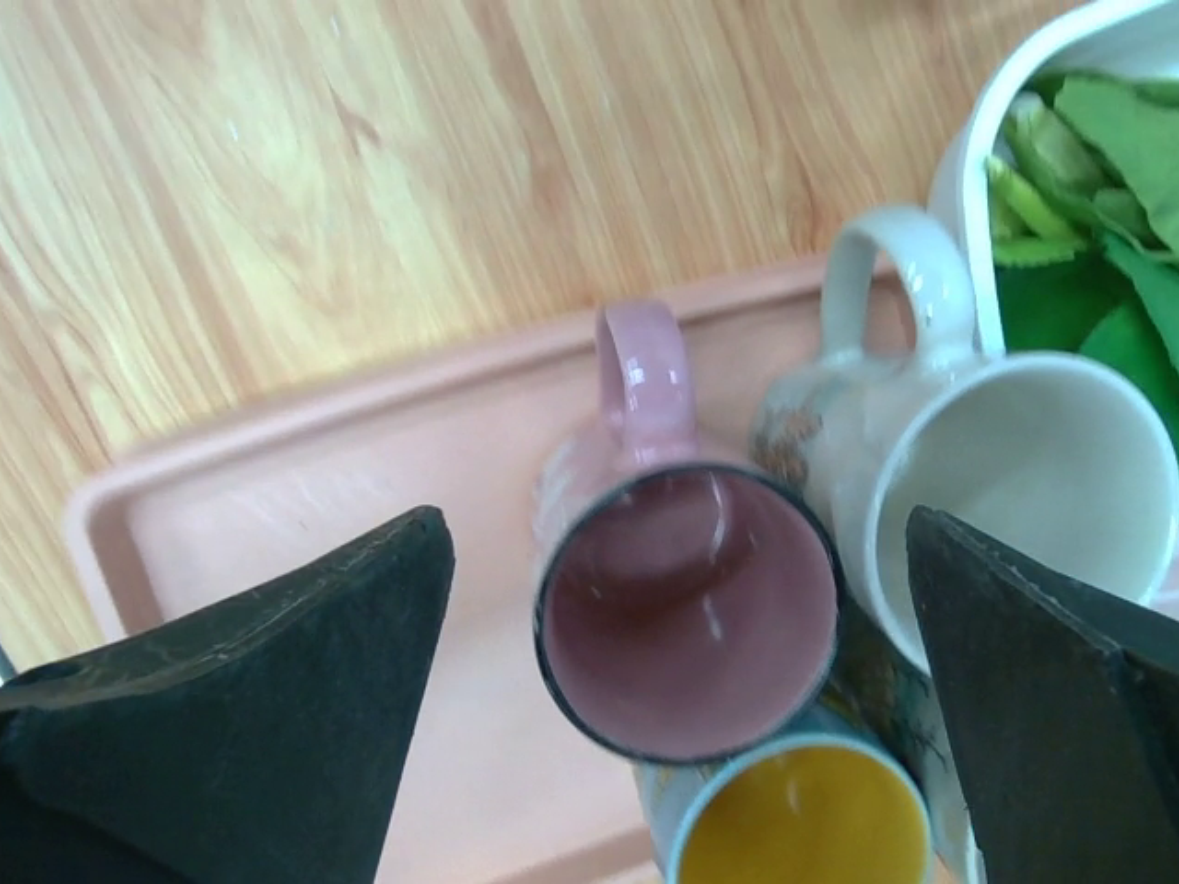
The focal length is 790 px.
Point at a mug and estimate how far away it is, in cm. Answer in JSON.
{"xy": [691, 566], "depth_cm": 33.1}
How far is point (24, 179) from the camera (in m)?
0.28
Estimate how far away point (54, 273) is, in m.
0.29
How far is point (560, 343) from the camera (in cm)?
29.0
